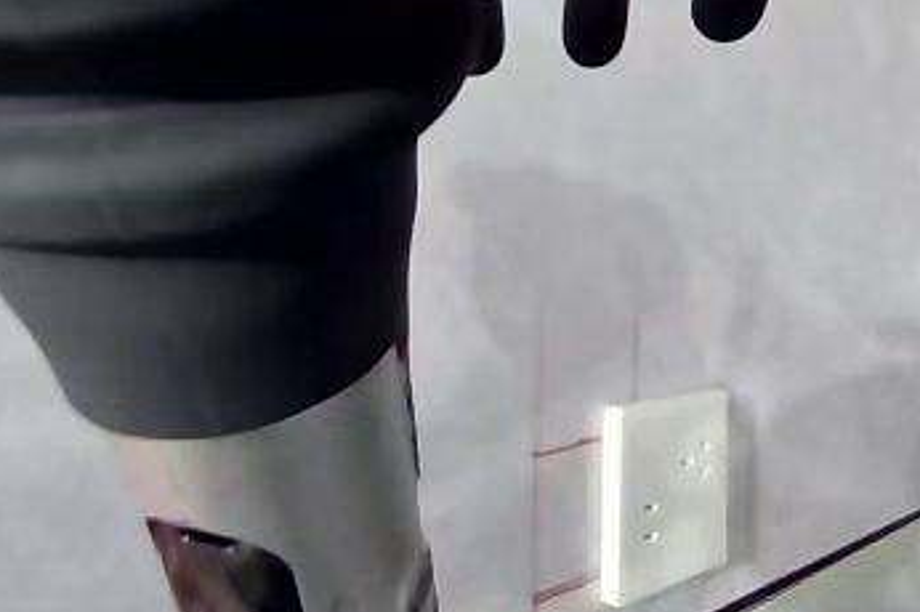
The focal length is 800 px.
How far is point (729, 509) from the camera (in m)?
0.411
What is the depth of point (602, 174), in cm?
35.5
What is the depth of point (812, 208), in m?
0.477
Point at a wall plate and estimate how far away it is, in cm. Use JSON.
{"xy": [666, 445], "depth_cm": 37.8}
